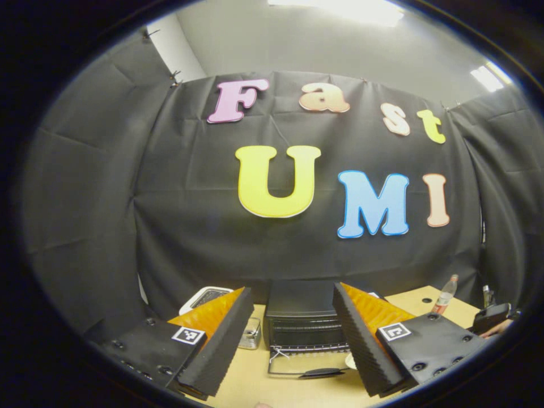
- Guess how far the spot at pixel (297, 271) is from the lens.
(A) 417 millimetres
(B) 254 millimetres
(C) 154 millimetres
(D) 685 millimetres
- D
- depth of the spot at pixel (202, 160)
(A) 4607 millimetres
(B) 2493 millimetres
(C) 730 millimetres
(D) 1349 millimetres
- C
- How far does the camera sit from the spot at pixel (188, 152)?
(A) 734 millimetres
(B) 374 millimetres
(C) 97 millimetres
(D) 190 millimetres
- A
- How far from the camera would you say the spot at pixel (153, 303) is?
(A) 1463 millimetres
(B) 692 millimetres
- B
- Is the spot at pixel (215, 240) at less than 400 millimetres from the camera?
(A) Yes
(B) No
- B
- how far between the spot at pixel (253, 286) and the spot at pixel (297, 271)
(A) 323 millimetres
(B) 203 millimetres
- B
